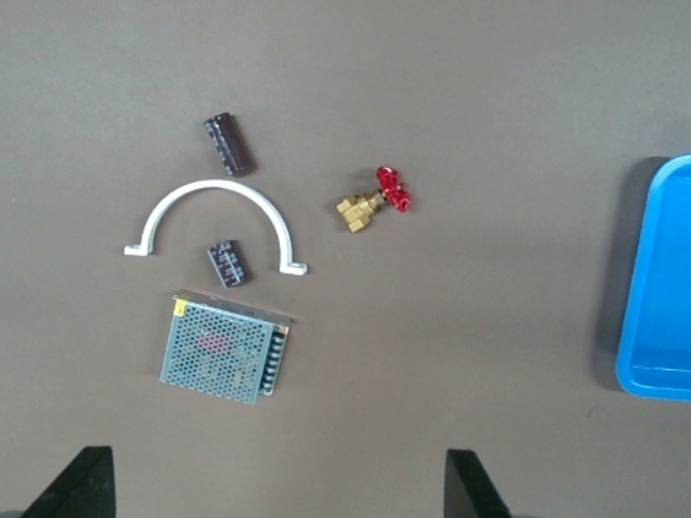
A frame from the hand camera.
<question>Could you estimate how far pixel (554,332) is from the camera? Use millimeters.</question>
<answer>About 648mm.</answer>
<question>Seen from the camera, which is farther off, pixel (213,25) or pixel (241,469)?</question>
<answer>Pixel (241,469).</answer>
<question>Camera-to-pixel (481,25) range? Use millimeters.</question>
<answer>About 586mm.</answer>
<question>how far apart pixel (241,469) and pixel (554,332)
Use millimeters.</question>
<answer>About 403mm.</answer>
<question>Looking at this photo, what's the depth of pixel (684,391)? Use millimeters.</question>
<answer>About 627mm.</answer>
<question>How far does pixel (655,440) lie from the point of view of this shot? Use millimeters.</question>
<answer>About 673mm.</answer>
